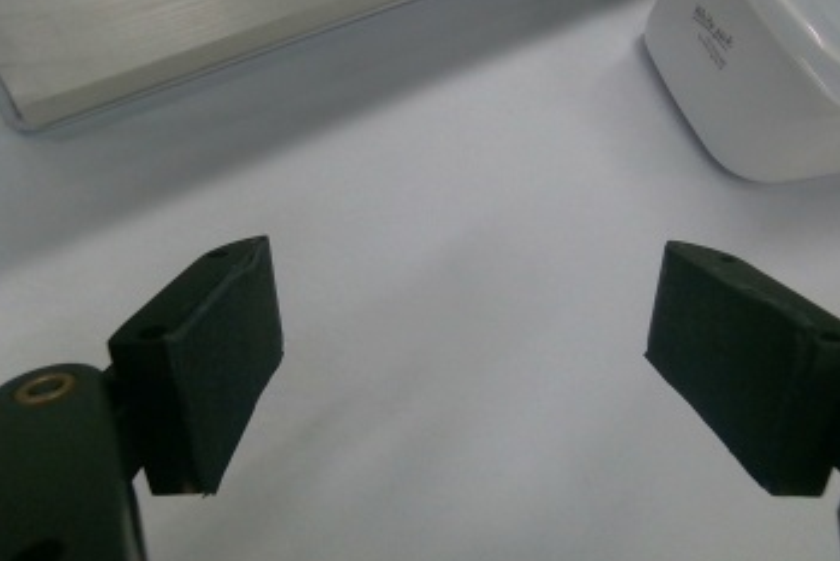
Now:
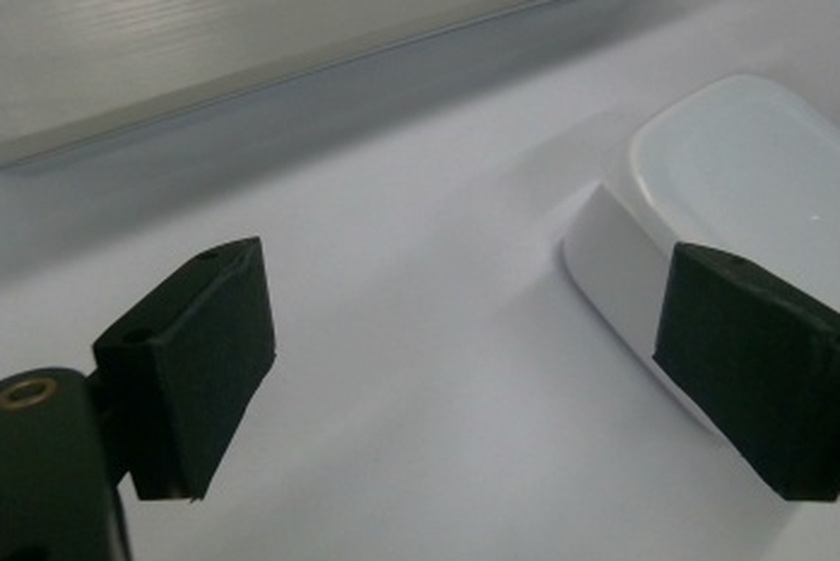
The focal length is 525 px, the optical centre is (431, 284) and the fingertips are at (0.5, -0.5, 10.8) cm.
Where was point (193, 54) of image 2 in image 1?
[225, 4]
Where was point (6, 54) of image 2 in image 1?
[29, 10]
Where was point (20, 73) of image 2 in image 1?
[46, 30]
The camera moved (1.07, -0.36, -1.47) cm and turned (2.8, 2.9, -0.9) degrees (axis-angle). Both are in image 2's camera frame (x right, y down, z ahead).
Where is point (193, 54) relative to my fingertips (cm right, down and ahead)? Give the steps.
In image 1: (225, 4)
Lens distortion: small
Without the rotation = (225, 4) rotated by (-2.8, -2.9, 0.9) degrees = (204, 27)
Shift in y = 27 - 54 = -27 px
Pixels from centre = 27 - 284 = -257 px
Depth = (focal length * move down - pixels from centre * move ahead) / shift = (525 * (-0.36) - (-257) * (-1.47)) / (-27) = (-189 - 377.79) / (-27) = -566.79 / (-27) = 21.0 cm
Right of the camera = (x - centre x) * depth / focal length = (193 - 431) * 21.0 / 525 = -9.5 cm
Down from the camera = (y - centre y) * depth / focal length = (54 - 284) * 21.0 / 525 = -9.2 cm
Offset = (right, down, depth) - fingertips = (-9.5, -9.2, 21.0) - (0.5, -0.5, 10.8) = (-10.0, -8.7, 10.2) cm
Between the fingers? no
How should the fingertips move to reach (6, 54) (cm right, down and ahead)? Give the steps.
In image 1: (29, 10)
Lens distortion: small
Without the rotation = (29, 10) rotated by (-2.8, -2.9, 0.9) degrees = (0, 25)
Shift in y = 25 - 54 = -29 px
Pixels from centre = 25 - 284 = -259 px
Depth = (focal length * move down - pixels from centre * move ahead) / shift = (525 * (-0.36) - (-259) * (-1.47)) / (-29) = (-189 - 380.73) / (-29) = -569.73 / (-29) = 19.6 cm
Right of the camera ≈ -16.1 cm
Down from the camera ≈ -8.8 cm
Offset = (right, down, depth) - fingertips = (-16.1, -8.8, 19.6) - (0.5, -0.5, 10.8) = (-16.6, -8.3, 8.8) cm
Between the fingers? no
